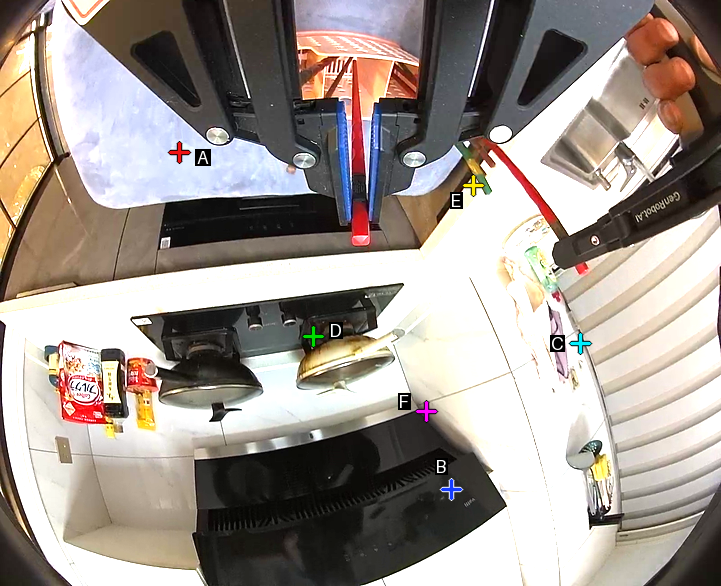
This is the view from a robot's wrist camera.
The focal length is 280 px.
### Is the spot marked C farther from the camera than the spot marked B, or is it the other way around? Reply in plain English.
The spot marked C is the more distant one.

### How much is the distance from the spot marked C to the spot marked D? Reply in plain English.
My estimate is 0.995 m.

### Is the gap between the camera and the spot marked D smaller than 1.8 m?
Yes

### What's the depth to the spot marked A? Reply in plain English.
Maybe 0.318 m.

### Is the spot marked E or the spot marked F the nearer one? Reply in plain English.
The spot marked E sits closer.

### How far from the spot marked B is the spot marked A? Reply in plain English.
My estimate is 1.033 m.

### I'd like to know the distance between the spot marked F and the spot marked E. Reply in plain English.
roughly 0.895 m

